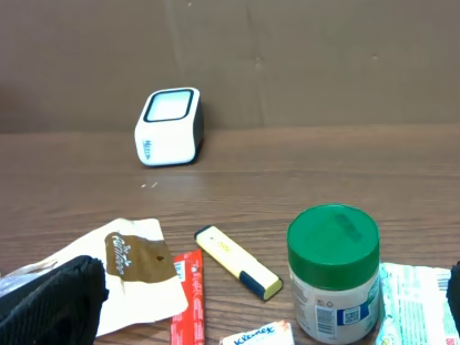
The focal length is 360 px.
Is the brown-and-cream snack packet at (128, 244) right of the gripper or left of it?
To bring the tool in line with the brown-and-cream snack packet at (128, 244), nudge it left.
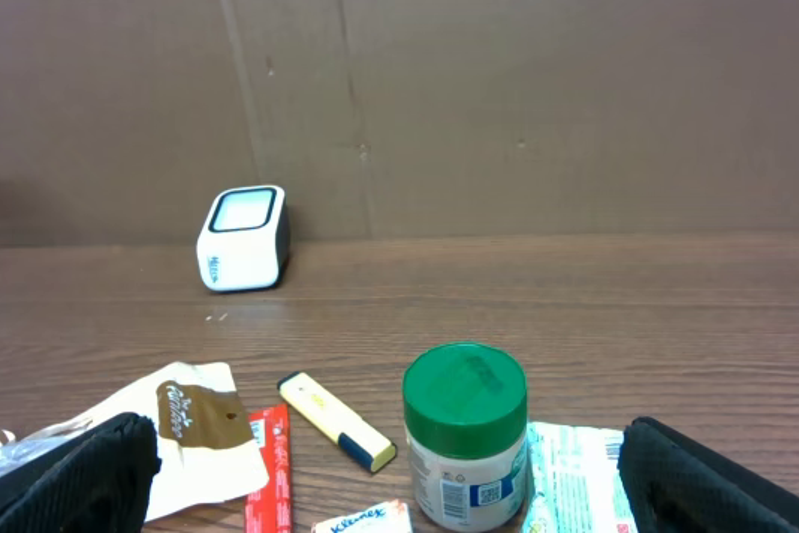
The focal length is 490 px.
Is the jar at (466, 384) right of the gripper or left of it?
To bring the tool in line with the jar at (466, 384), nudge it right.
